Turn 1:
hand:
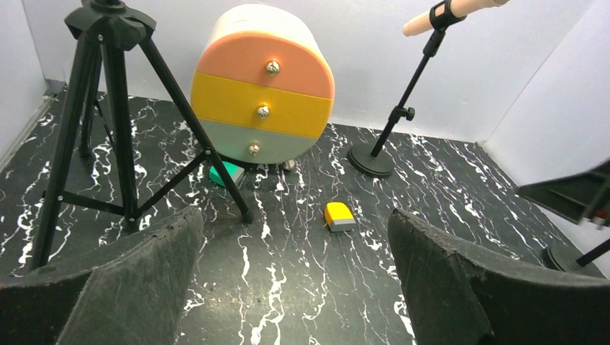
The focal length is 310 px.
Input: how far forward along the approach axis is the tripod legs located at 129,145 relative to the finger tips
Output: Approx. 6.9 inches.
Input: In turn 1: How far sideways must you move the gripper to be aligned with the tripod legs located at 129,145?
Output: Left by 7.6 inches.
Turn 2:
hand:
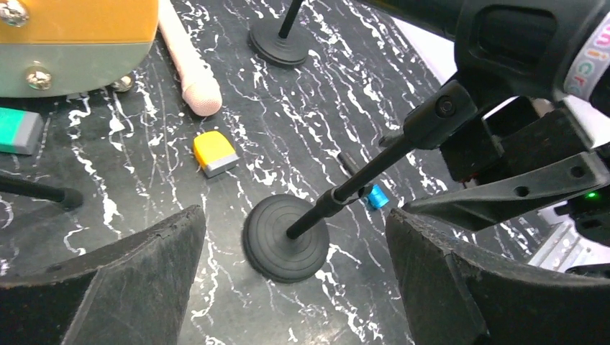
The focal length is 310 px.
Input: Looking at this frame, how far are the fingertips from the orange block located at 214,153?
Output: Approx. 10.4 inches.
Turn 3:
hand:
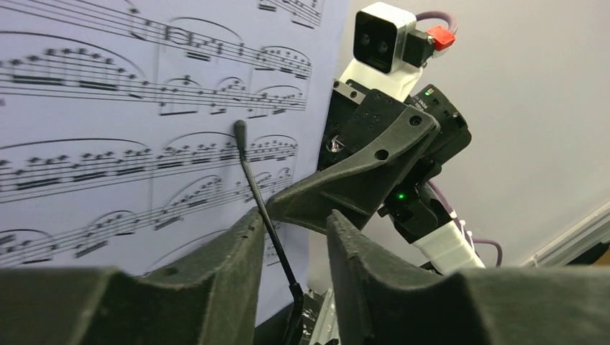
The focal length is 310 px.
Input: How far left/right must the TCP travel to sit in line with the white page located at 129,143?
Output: Left by 2.2 inches.
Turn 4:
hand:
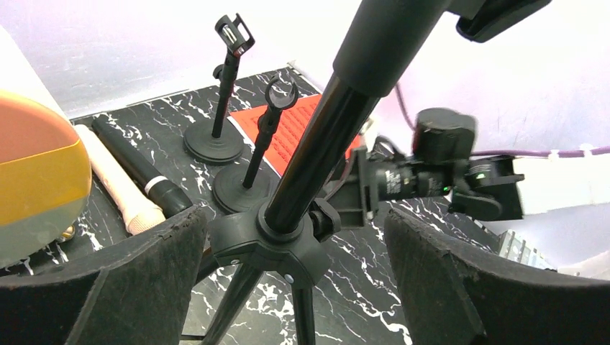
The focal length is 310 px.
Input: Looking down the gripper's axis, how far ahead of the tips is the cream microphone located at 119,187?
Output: Approx. 7.1 inches.
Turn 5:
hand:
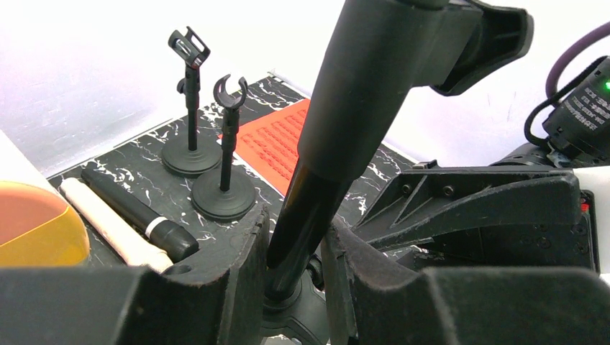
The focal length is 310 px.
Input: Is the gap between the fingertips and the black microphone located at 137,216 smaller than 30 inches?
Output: Yes.
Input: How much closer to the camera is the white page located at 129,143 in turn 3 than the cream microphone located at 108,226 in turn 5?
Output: 12.9 inches.
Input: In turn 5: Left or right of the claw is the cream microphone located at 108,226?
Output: Left.
